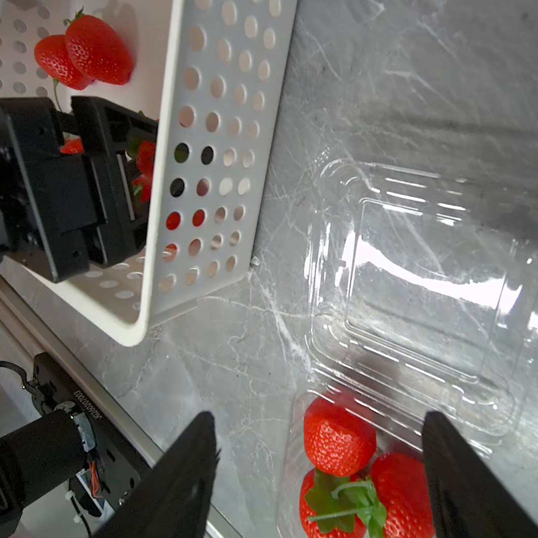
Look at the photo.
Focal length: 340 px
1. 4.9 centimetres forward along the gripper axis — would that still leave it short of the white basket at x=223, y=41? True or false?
true
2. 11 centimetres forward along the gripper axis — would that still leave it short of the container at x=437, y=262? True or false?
false
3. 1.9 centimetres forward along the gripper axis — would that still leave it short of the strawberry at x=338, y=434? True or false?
true
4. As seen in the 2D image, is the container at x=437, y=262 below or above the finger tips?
The container at x=437, y=262 appears above the finger tips in the 2D image.
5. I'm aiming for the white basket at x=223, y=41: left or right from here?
To grasp the white basket at x=223, y=41, the jaws have to slide left.
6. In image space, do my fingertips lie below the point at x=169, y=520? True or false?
False.
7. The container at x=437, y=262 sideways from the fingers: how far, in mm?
The lateral move that lines the hand up with the container at x=437, y=262 is 57 millimetres right.
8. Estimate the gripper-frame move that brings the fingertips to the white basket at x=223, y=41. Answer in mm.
The TCP reaches the white basket at x=223, y=41 after a tool-frame translation of 45 millimetres left, 92 millimetres up and 112 millimetres forward.
